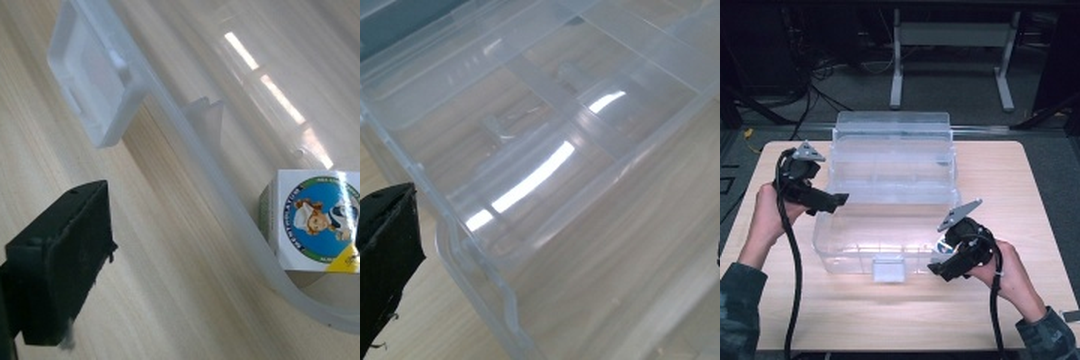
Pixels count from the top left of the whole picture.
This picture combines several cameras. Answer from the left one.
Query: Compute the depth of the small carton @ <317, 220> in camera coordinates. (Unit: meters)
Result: 0.138 m.
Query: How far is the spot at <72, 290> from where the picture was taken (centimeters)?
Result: 7.5 cm.
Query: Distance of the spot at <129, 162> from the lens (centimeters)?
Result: 22.4 cm.
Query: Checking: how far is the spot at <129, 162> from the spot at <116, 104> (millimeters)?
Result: 78 mm.
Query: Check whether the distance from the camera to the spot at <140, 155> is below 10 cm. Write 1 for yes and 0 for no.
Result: 0
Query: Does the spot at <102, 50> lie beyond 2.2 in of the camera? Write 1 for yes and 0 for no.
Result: 1
